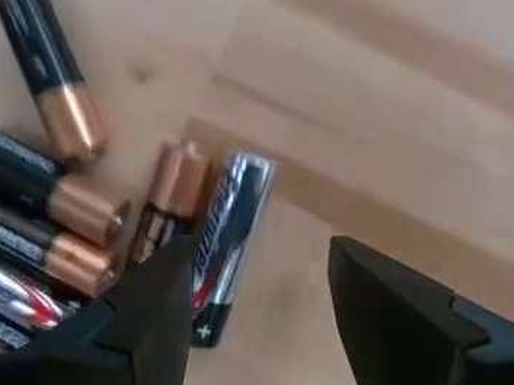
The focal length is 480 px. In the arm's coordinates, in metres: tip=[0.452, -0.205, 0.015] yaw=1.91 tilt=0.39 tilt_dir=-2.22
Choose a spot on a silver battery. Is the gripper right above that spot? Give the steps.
Silver battery: pixel (226, 239)
Spot straight below the gripper: (274, 245)
Gap right in the picture: about -0.011 m
Gap up in the picture: about 0.002 m
Picture right, in the arm's axes = (cos(yaw), sin(yaw)) = (cos(1.91), sin(1.91)) = (-0.333, 0.943)
Picture up, in the arm's axes = (-sin(yaw), cos(yaw)) = (-0.943, -0.333)
Move = gap right * picture right + gap up * picture up = -0.011 * (-0.333, 0.943) + 0.002 * (-0.943, -0.333) = (0.002, -0.011) m
Target = tip + move = (0.452, -0.205) + (0.002, -0.011) = (0.454, -0.216) m
Length of the move = sqrt(0.002^2 + (-0.011)^2) = 0.011 m
Lined up (within 0.02 m)? 0.011 < 0.02, so yes
